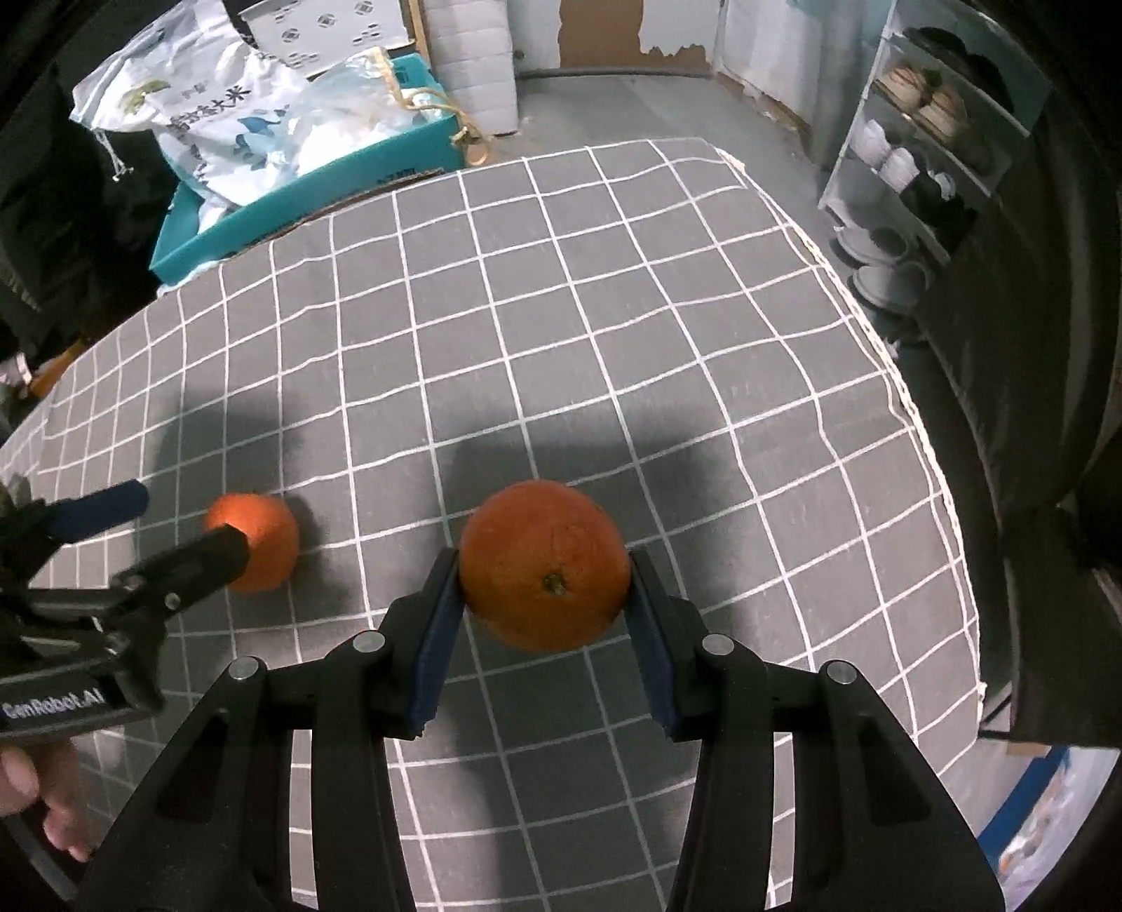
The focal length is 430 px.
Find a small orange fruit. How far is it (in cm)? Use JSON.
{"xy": [543, 558], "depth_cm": 9.2}
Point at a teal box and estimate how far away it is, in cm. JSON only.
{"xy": [422, 150], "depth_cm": 31.8}
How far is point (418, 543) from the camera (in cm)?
16.9
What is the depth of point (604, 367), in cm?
18.6
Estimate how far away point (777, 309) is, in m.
0.17
